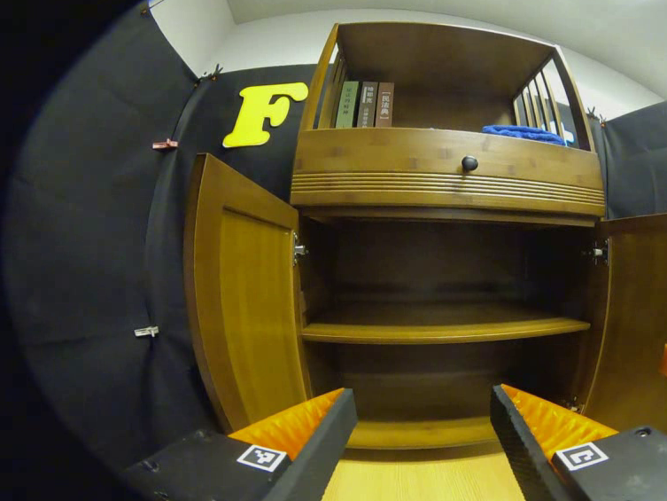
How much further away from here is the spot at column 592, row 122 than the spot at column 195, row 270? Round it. 65 cm
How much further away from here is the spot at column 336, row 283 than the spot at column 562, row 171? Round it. 41 cm
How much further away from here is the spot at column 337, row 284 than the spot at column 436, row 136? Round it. 36 cm
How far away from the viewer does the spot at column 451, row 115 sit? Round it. 80 cm
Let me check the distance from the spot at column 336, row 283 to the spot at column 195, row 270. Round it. 61 cm
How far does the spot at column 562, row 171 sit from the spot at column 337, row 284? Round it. 63 cm
